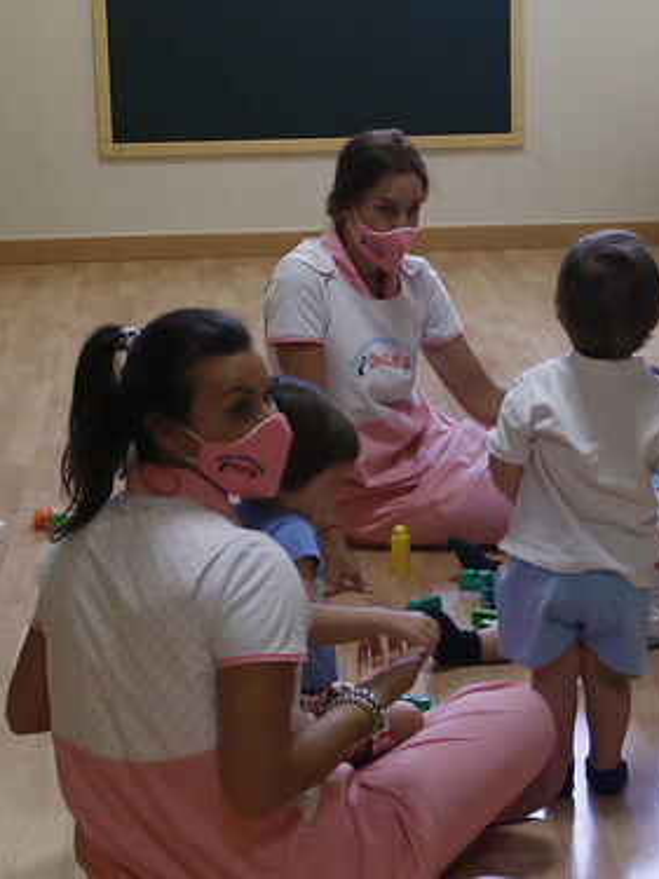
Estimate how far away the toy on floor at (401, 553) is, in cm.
381.8
